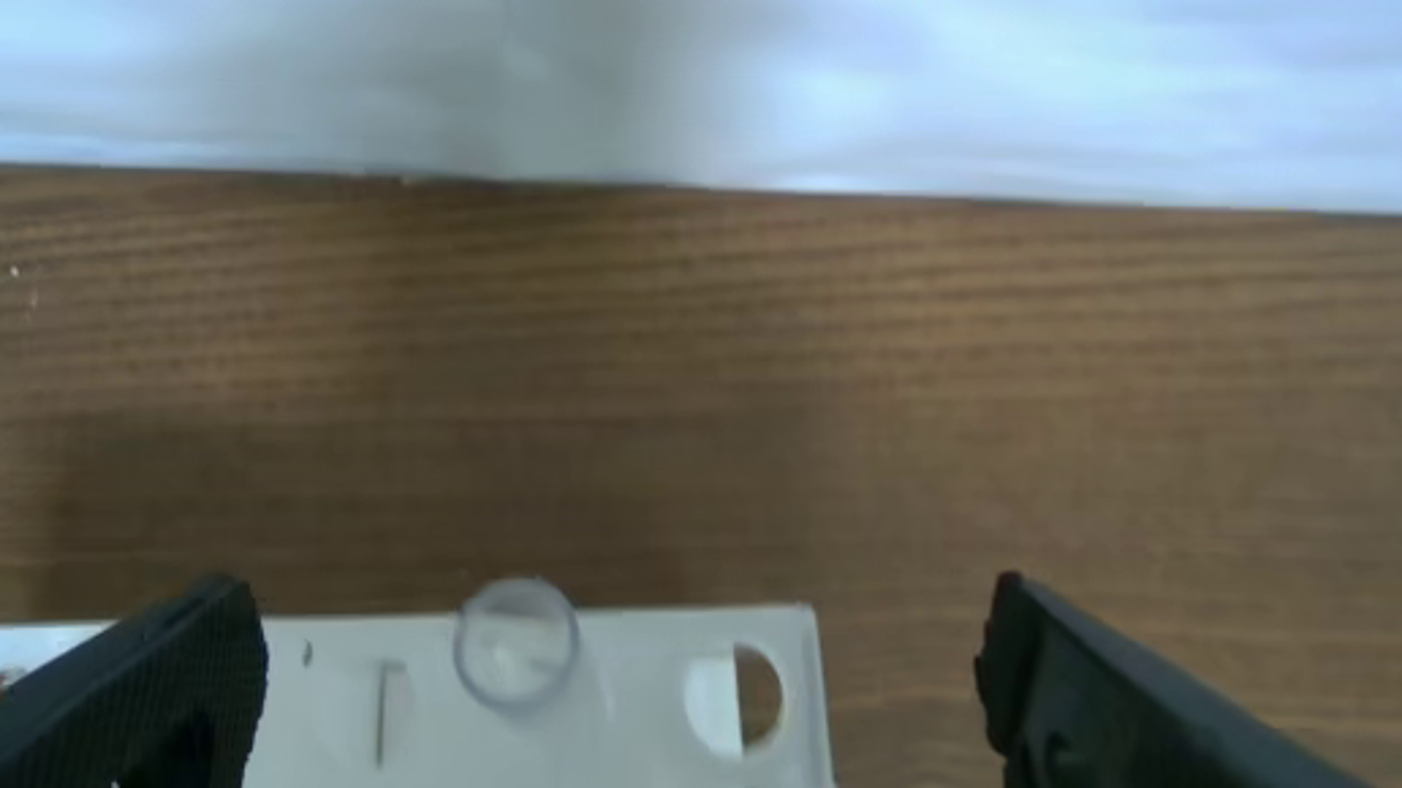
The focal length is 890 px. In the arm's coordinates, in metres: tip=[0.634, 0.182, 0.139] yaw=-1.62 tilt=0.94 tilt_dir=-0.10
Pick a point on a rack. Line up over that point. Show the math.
Rack: at (650, 702)
Spot straight below the gripper: (596, 678)
Gap right in the image ≈ 0.009 m
Gap up in the image ≈ -0.004 m
Image right, in the arm's axes = (cos(yaw), sin(yaw)) = (cos(-1.62), sin(-1.62)) = (-0.049, -0.999)
Image up, in the arm's axes = (-sin(yaw), cos(yaw)) = (0.999, -0.049)
Move = gap right × image right + gap up × image up = 0.009 × (-0.049, -0.999) + (-0.004) × (0.999, -0.049) = (-0.004, -0.009) m
Target = tip + move = (0.634, 0.182) + (-0.004, -0.009) = (0.630, 0.173) m
Length of the move = √((-0.004)² + (-0.009)²) = 0.010 m
Already lined up (within 0.02 m)? 0.010 < 0.02, so yes
